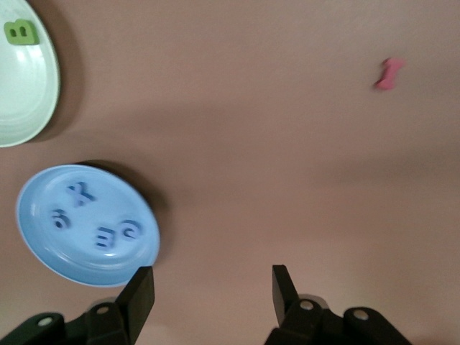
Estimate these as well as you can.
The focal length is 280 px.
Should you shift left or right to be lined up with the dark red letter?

right

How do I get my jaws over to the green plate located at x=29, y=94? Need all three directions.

left by 224 millimetres / up by 133 millimetres / forward by 177 millimetres

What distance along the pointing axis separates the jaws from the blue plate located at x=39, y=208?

roughly 212 millimetres

